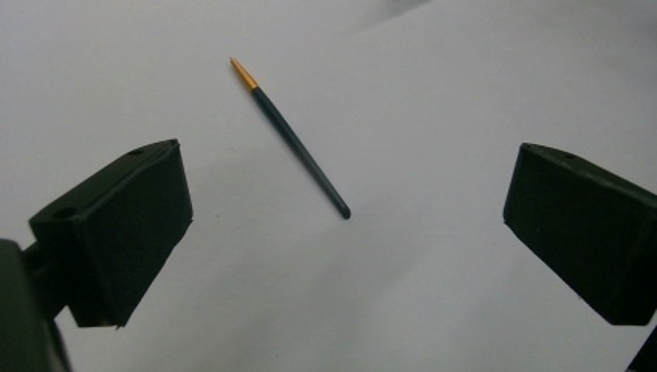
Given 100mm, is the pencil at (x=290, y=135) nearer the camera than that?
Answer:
no
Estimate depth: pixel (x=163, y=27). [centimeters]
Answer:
Its depth is about 26.1cm.
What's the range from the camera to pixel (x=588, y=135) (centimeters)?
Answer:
Approximately 23.6cm.
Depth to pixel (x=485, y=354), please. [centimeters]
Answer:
It's 15.3cm away.
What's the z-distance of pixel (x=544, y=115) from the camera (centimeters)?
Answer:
24.3cm or so.
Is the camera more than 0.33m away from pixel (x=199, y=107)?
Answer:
no
